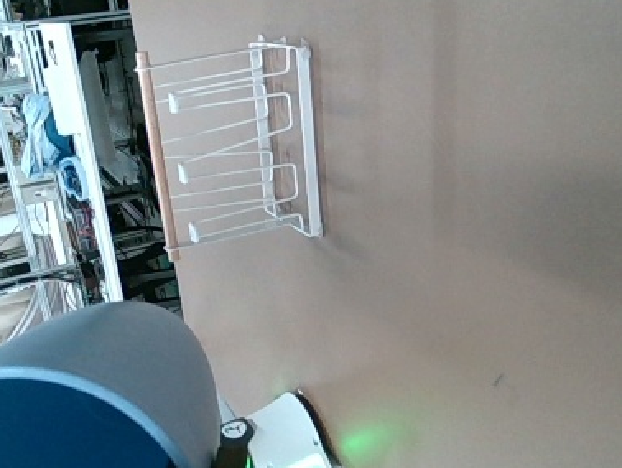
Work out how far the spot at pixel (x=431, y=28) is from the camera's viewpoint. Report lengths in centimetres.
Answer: 51.6
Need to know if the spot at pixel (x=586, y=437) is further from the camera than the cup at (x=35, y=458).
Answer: yes
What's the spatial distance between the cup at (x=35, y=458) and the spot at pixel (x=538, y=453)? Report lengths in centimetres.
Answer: 44.5
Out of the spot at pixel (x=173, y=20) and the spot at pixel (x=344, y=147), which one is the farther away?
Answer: spot at pixel (x=173, y=20)
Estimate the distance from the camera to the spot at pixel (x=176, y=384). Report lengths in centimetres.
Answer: 15.4
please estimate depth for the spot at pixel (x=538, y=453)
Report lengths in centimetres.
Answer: 52.4
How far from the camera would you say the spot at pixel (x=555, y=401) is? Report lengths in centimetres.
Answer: 49.3
